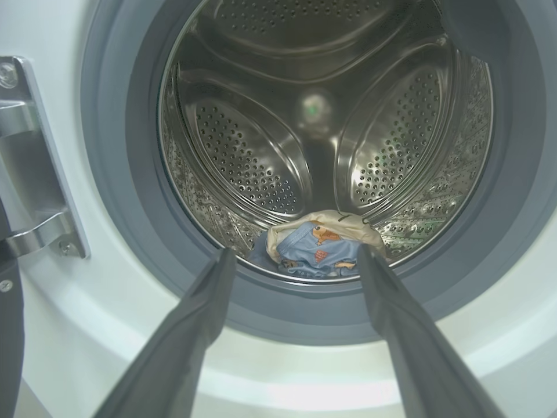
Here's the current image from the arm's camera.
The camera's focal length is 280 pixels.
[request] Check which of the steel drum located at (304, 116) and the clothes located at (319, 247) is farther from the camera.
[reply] the steel drum
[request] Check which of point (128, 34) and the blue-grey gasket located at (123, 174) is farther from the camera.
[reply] the blue-grey gasket located at (123, 174)
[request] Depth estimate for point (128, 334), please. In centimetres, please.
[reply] 26 centimetres
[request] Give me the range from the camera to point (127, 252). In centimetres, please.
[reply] 23 centimetres
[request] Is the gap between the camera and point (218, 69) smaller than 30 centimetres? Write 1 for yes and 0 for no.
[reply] 0
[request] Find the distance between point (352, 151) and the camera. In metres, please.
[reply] 0.53 metres
